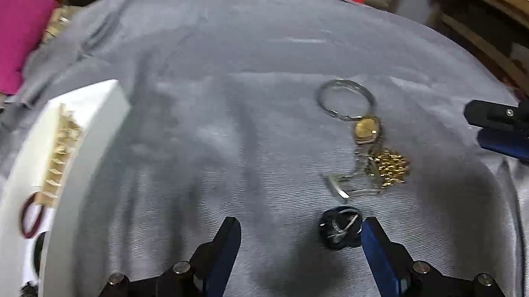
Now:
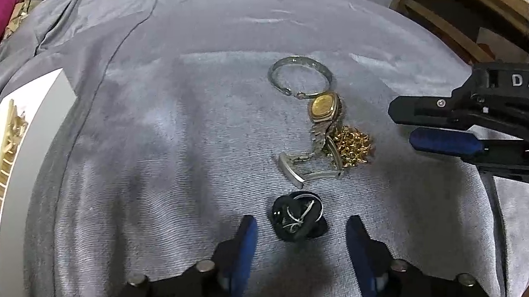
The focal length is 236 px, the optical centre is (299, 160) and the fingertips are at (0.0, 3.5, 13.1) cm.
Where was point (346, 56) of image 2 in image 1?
[387, 80]
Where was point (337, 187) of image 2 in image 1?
[377, 204]
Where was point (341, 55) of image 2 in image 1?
[381, 79]
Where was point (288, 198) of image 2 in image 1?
[333, 212]
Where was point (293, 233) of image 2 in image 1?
[336, 242]
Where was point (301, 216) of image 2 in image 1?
[345, 228]
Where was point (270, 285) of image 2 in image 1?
[313, 286]
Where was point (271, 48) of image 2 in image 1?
[316, 70]
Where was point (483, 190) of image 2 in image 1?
[509, 211]
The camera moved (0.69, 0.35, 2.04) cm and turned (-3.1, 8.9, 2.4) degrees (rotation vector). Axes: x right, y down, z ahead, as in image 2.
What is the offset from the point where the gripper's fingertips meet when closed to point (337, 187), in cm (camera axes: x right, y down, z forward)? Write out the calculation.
Same point in image 1: (377, 204)
Lens distortion: small
Without the rotation = (377, 204) rotated by (3.1, -8.9, -2.4) degrees = (339, 187)
Shift in x = 339 - 337 = 2 px, too small to triangulate
Depth ≈ 15.9 cm
Right of the camera = (x - centre x) × depth / focal length = (337 - 299) × 15.9 / 236 = 2.6 cm
Down from the camera = (y - centre y) × depth / focal length = (187 - 160) × 15.9 / 236 = 1.8 cm
Offset = (right, down, depth) - fingertips = (2.6, 1.8, 15.9) - (0.0, 3.5, 13.1) = (2.6, -1.7, 2.8) cm
Between the fingers? no
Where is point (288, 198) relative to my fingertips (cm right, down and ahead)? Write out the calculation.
Same point in image 1: (333, 212)
Lens distortion: too large to triangulate
Depth ≈ 13.4 cm
Right of the camera = (x - centre x) × depth / focal length = (288 - 299) × 13.4 / 236 = -0.6 cm
Down from the camera = (y - centre y) × depth / focal length = (198 - 160) × 13.4 / 236 = 2.2 cm
Offset = (right, down, depth) - fingertips = (-0.6, 2.2, 13.4) - (0.0, 3.5, 13.1) = (-0.6, -1.3, 0.3) cm
Between the fingers? maybe
